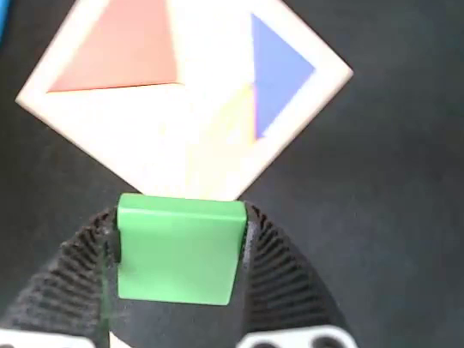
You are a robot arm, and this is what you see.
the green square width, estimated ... 38 millimetres
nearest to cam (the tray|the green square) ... The green square
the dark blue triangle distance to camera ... 203 millimetres
